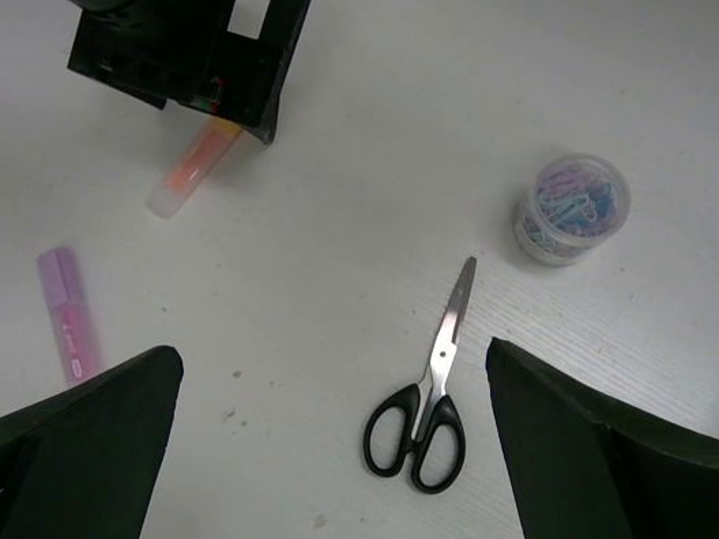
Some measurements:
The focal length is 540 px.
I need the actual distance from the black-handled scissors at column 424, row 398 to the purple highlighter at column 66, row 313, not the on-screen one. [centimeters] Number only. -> 24.8
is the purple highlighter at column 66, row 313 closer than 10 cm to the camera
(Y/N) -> N.
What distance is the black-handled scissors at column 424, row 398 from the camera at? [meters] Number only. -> 0.345
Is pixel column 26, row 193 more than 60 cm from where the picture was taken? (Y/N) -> N.
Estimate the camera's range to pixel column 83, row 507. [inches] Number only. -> 3.7
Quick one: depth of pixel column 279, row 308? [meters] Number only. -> 0.369
